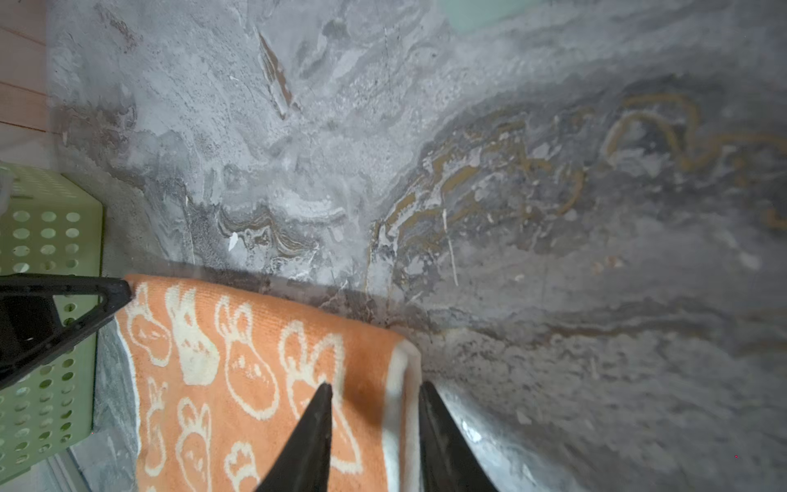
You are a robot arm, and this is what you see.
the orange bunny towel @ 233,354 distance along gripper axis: 54 millimeters
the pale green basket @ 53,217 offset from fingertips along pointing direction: 178 millimeters
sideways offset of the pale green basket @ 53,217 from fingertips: left 295 millimeters
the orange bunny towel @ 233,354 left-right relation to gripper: left
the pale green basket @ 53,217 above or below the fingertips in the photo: above
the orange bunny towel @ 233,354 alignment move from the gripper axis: left 80 millimeters, down 39 millimeters
